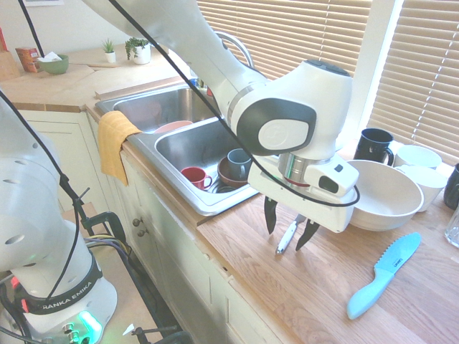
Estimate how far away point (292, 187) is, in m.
0.497
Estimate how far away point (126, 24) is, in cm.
28.2
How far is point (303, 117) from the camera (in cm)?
36.6
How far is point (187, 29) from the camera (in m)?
0.370
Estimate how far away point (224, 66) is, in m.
0.433
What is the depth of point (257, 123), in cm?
36.0
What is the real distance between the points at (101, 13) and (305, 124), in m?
0.262
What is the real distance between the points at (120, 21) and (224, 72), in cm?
18.9
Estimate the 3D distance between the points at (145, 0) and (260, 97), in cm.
16.7
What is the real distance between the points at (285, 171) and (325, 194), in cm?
7.2
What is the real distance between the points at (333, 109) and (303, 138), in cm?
5.7
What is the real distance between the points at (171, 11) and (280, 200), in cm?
35.4
